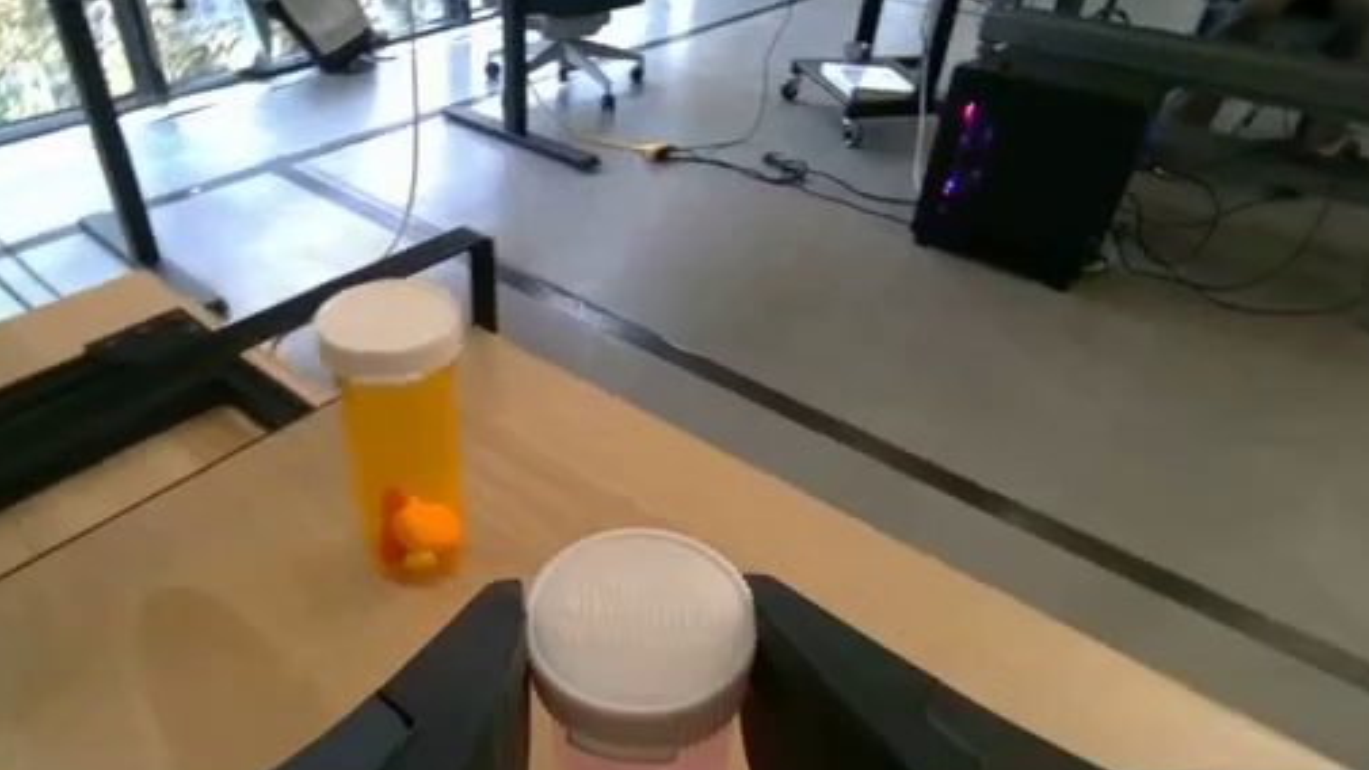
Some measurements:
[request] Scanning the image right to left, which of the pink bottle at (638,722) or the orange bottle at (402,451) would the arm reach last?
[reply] The orange bottle
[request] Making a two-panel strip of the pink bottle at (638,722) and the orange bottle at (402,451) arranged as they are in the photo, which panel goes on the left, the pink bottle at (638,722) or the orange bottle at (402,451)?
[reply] The orange bottle
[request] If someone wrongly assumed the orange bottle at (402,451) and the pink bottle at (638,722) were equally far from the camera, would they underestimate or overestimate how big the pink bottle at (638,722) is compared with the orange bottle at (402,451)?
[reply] Overestimate
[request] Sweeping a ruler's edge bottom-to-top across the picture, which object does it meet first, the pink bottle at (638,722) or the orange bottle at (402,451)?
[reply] The pink bottle
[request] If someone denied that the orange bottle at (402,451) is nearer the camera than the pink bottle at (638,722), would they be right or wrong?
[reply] Right
